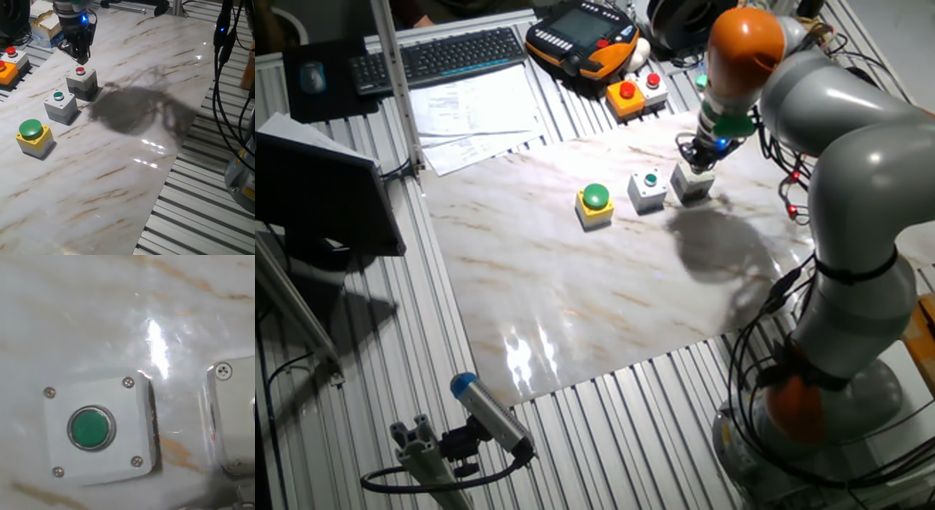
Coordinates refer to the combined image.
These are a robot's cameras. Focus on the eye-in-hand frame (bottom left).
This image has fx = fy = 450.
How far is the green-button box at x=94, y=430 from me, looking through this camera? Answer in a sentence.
By my estimate, the green-button box at x=94, y=430 is 11.5 inches from the camera.
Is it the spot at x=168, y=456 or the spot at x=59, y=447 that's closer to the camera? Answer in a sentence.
Comparing the spot at x=168, y=456 and the spot at x=59, y=447, the smaller distance from the camera belongs to the spot at x=59, y=447.
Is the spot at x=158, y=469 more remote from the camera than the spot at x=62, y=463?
yes
